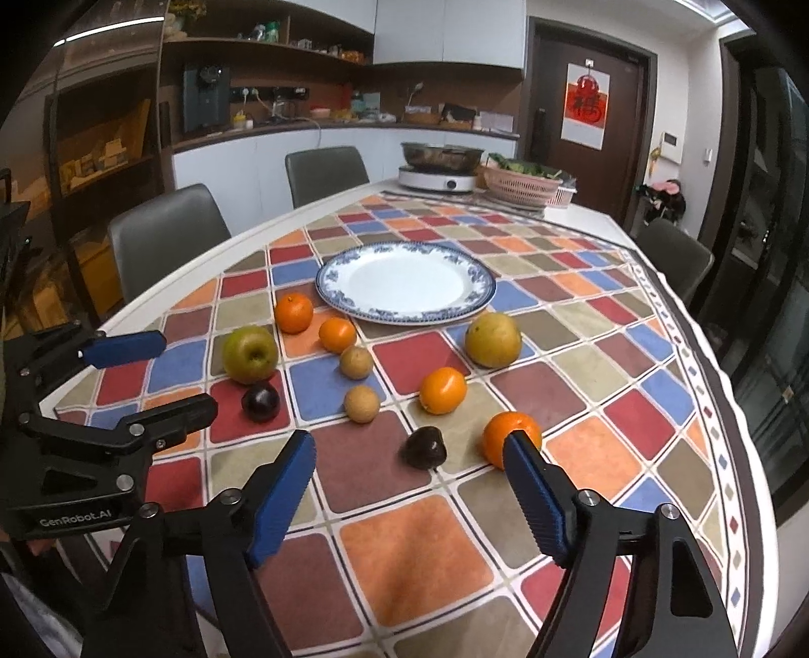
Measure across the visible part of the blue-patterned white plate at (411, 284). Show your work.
True size ≈ 21.2 cm
Opposite edges: (316, 283), (494, 283)
Apparent size = 494 - 316 = 178 px
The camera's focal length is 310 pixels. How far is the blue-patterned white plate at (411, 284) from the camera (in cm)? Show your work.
Depth = focal length × true size / apparent size = 310 × 21.2 / 178 = 36.9 cm
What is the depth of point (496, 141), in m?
1.596
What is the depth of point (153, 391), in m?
0.219
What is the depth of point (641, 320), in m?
0.359
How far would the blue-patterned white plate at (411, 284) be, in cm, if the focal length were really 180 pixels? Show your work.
Depth = focal length × true size / apparent size = 180 × 21.2 / 178 = 21.4 cm
